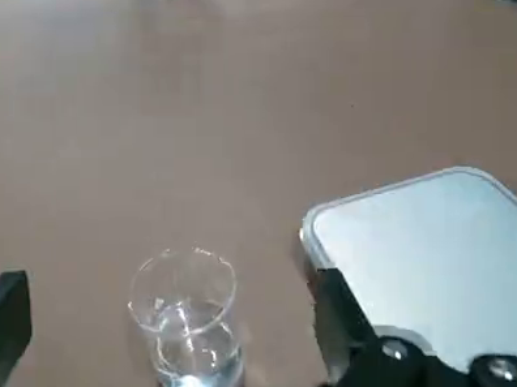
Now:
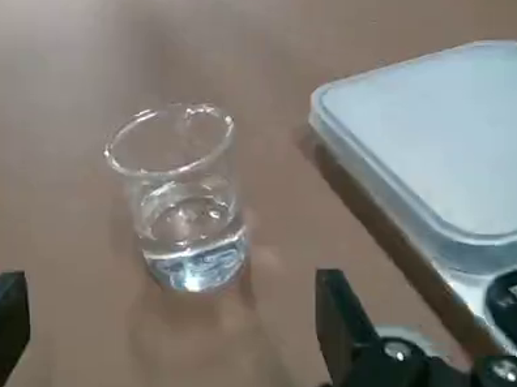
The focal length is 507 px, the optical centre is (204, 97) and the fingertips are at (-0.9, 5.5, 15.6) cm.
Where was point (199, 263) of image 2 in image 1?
[202, 384]
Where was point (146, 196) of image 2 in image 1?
[158, 319]
